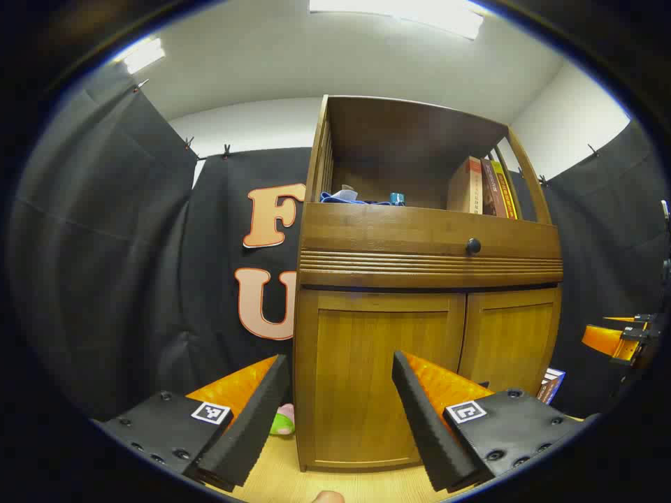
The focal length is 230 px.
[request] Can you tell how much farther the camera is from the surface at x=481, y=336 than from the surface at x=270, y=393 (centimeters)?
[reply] 20.5
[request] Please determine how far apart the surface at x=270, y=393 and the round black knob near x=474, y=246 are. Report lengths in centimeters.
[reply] 36.0
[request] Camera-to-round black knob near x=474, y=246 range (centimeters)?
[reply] 31.8
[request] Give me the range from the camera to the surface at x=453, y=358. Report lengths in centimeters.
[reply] 30.3
